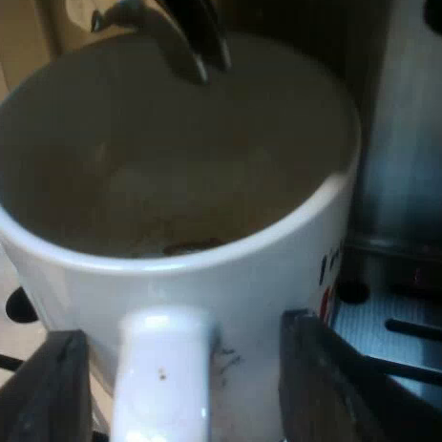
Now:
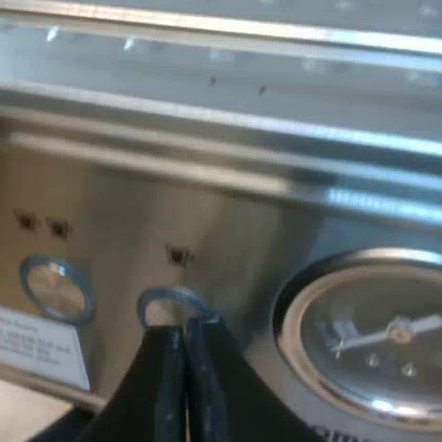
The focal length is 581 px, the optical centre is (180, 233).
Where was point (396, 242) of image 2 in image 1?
out of view
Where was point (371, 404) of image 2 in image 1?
out of view
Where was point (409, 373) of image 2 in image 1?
out of view
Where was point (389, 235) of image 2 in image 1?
out of view
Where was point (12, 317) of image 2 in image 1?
out of view
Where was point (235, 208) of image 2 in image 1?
out of view
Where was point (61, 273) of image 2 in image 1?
out of view
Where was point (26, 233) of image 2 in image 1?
out of view
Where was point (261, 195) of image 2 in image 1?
out of view
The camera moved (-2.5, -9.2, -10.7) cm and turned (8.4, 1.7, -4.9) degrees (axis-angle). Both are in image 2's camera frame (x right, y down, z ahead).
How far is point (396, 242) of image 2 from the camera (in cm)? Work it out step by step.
Same point in image 1: out of view, so can't triangulate
Estimated depth ≈ 9.5 cm
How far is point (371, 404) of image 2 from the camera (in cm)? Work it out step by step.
Same point in image 1: out of view, so can't triangulate
Estimated depth ≈ 12.0 cm
